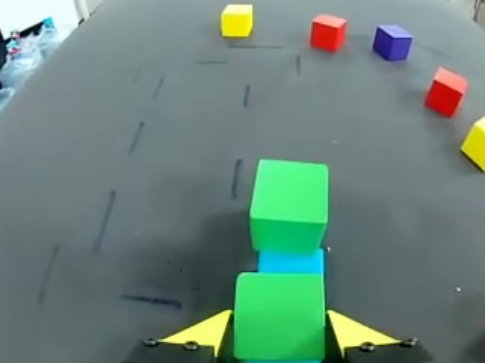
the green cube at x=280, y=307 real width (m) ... 0.028
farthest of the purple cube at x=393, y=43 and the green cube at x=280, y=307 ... purple cube
